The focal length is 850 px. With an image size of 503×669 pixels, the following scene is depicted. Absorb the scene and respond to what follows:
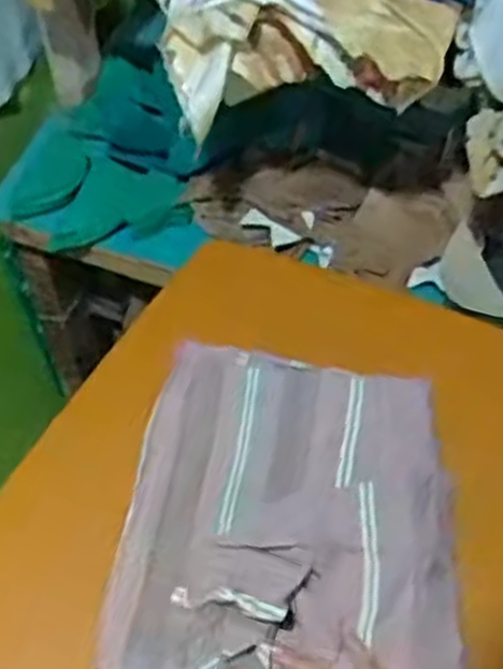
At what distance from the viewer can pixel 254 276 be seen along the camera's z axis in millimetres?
780

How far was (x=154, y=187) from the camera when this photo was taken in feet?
3.16

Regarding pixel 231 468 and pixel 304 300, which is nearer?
pixel 231 468

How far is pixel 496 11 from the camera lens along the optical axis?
26.26 inches

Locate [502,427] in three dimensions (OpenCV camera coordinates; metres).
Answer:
(0.219, 0.082, 0.734)

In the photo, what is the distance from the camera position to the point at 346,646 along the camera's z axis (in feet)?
1.81

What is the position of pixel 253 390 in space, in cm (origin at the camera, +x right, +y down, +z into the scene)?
(0.2, 4.3, 65.0)

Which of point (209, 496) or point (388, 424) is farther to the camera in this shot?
point (388, 424)

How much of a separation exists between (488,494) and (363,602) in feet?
0.74

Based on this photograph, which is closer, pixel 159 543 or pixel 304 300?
pixel 159 543

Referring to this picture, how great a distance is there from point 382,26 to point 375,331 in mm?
245

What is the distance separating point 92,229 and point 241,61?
0.960 ft

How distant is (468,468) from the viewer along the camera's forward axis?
0.75 meters

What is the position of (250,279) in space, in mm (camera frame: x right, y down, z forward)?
(0, -48, 777)

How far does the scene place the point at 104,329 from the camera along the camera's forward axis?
1226 millimetres

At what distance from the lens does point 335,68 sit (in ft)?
2.35

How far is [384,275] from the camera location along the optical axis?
910 mm

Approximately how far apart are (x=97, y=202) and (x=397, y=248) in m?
0.33

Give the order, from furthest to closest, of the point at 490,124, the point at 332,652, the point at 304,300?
the point at 304,300 → the point at 490,124 → the point at 332,652

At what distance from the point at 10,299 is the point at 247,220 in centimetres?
40.6

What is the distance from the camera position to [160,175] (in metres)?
0.97

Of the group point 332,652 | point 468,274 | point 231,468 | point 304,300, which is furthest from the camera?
point 468,274

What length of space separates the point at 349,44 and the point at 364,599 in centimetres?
41.9
